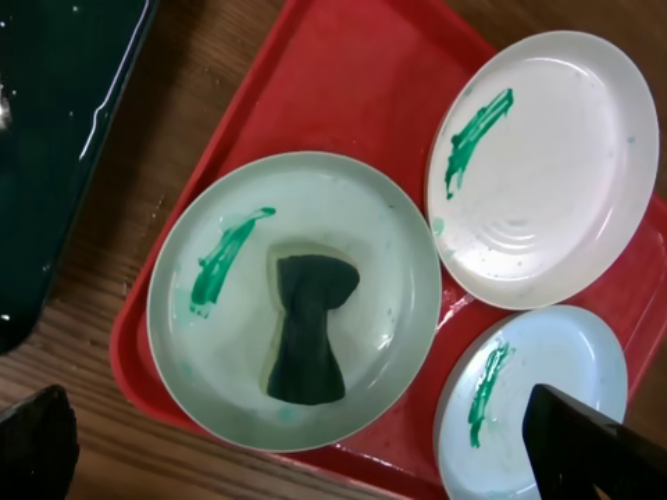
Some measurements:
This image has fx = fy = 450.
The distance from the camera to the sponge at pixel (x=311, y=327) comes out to 261 millimetres.
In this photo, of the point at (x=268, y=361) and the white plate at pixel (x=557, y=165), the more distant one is the white plate at pixel (x=557, y=165).
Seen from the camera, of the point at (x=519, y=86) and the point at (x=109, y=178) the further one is the point at (x=519, y=86).
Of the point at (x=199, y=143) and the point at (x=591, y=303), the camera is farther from the point at (x=591, y=303).
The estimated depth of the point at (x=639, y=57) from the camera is 370 millimetres.
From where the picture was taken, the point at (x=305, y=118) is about 273 millimetres away.
